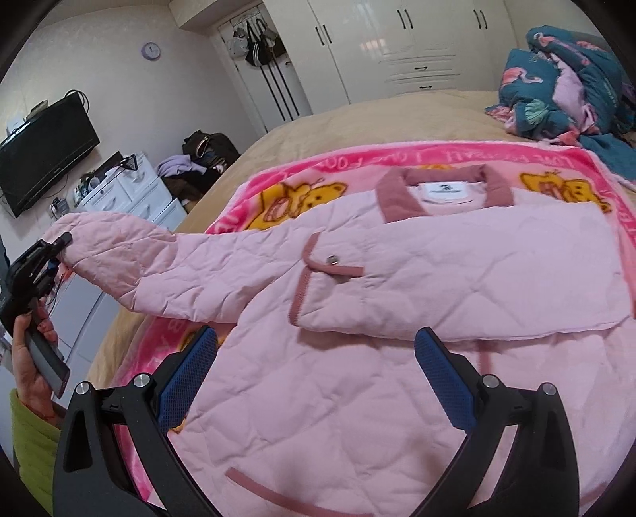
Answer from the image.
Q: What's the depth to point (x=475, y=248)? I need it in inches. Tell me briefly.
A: Somewhere near 8.5in.
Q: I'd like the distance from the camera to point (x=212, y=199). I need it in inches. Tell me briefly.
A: Depth: 31.4in.
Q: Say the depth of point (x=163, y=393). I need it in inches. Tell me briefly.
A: About 2.4in.
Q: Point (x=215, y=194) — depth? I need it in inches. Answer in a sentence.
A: It's roughly 32.3in from the lens.
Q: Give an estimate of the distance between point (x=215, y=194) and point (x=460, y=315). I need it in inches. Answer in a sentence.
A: The distance is about 33.8in.
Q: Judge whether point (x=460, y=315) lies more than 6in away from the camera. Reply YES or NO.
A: YES
